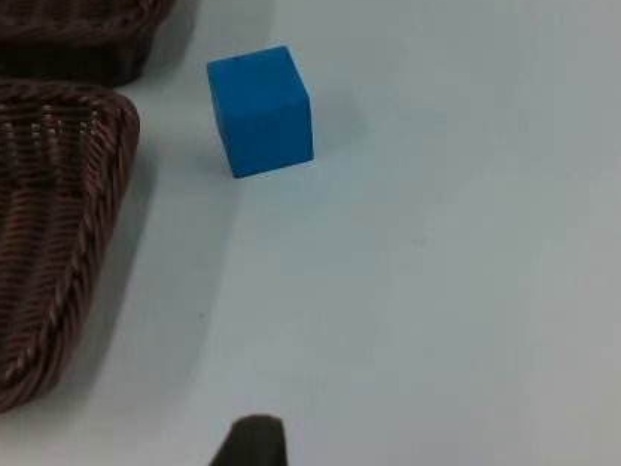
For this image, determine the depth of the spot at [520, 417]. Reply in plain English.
Depth: 0.420m.
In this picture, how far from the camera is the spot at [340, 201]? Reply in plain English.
0.511m, roughly.
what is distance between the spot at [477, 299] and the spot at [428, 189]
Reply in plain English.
roughly 0.080m
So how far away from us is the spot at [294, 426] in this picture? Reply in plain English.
I'd estimate 0.423m.
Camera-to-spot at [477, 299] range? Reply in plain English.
Depth: 0.463m.
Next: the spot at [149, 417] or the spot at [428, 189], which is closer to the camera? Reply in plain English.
The spot at [149, 417] is nearer the lens.
